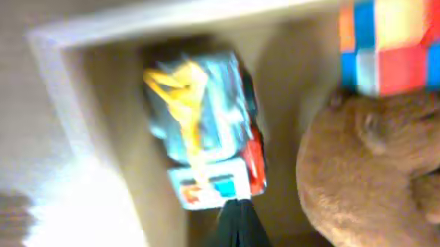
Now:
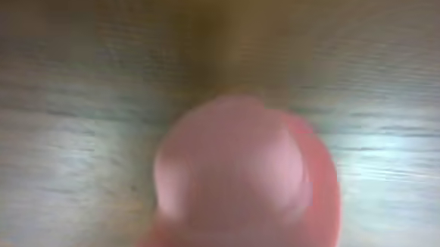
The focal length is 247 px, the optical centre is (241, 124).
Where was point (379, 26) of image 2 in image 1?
[22, 173]
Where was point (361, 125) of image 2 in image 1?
[47, 219]
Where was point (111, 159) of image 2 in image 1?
out of view
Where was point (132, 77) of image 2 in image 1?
out of view
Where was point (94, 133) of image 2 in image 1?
out of view
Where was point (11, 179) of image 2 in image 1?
out of view
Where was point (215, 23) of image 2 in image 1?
out of view
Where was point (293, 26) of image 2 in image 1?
out of view
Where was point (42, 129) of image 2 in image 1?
out of view
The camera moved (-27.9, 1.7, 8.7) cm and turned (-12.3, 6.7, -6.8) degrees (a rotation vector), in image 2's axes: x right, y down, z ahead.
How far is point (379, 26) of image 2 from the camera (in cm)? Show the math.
In image 1: (22, 173)
Lens distortion: small
Without the rotation = (22, 173) rotated by (12.3, -6.7, 6.8) degrees = (-35, 91)
Shift in x = -35 - 379 = -414 px
Pixels from centre = -35 - 241 = -276 px
Depth = (focal length × move right - pixels from centre × move ahead) / shift = (247 × (-27.9) - (-276) × 8.7) / (-414) = (-6891.3 - (-2401.2)) / (-414) = -4490.1 / (-414) = 10.8 cm
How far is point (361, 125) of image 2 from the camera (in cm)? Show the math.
In image 1: (47, 219)
Lens distortion: small
Without the rotation = (47, 219) rotated by (12.3, -6.7, 6.8) degrees = (0, 143)
Shift in x = 0 - 361 = -361 px
Pixels from centre = 0 - 241 = -241 px
Depth = (focal length × move right - pixels from centre × move ahead) / shift = (247 × (-27.9) - (-241) × 8.7) / (-361) = (-6891.3 - (-2096.7)) / (-361) = -4794.6 / (-361) = 13.3 cm
